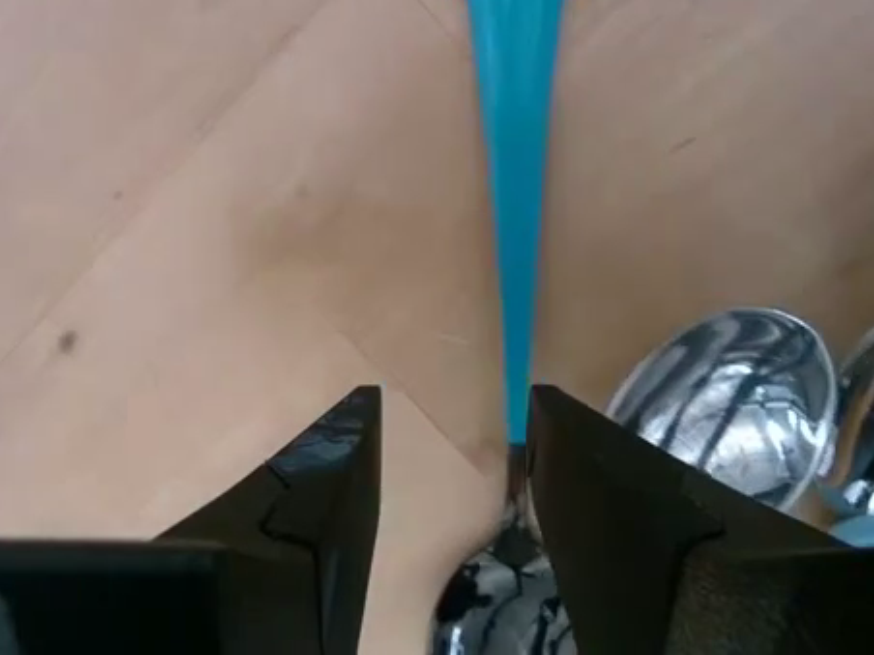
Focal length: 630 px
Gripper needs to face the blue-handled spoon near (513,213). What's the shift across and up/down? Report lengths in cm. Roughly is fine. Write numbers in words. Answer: One centimetre right and three centimetres up.
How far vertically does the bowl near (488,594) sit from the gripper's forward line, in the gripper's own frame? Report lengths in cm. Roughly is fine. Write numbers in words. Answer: Five centimetres down.
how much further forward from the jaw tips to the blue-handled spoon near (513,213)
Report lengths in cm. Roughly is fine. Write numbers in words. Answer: Two centimetres.
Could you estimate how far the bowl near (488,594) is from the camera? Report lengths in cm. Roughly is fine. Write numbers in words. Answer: Fourteen centimetres.
